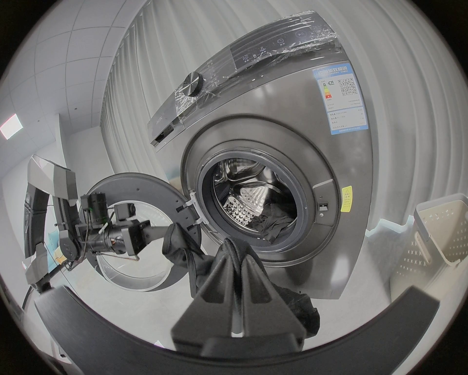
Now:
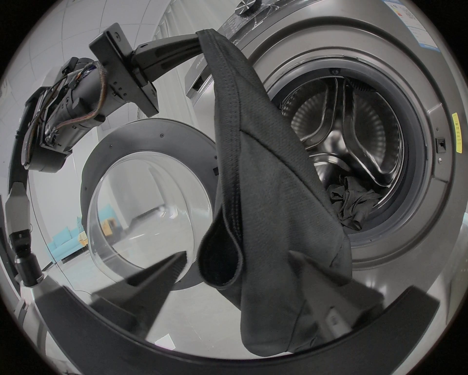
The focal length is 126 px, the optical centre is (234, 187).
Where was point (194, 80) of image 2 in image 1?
[156, 135]
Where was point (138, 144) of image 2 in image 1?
[121, 196]
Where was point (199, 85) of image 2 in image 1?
[161, 138]
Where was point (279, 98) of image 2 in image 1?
[213, 167]
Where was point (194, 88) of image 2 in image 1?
[157, 140]
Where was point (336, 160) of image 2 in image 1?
[271, 186]
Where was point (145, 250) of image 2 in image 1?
[136, 265]
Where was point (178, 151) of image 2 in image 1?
[150, 199]
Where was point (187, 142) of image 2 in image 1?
[156, 192]
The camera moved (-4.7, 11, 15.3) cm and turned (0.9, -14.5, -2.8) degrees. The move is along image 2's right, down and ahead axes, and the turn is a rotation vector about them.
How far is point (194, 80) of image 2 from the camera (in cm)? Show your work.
Same point in image 1: (156, 135)
Lens distortion: too large to triangulate
Depth by eye: about 27.7 cm
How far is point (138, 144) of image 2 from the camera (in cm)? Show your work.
Same point in image 1: (121, 196)
Lens distortion: too large to triangulate
Depth by eye: about 22.5 cm
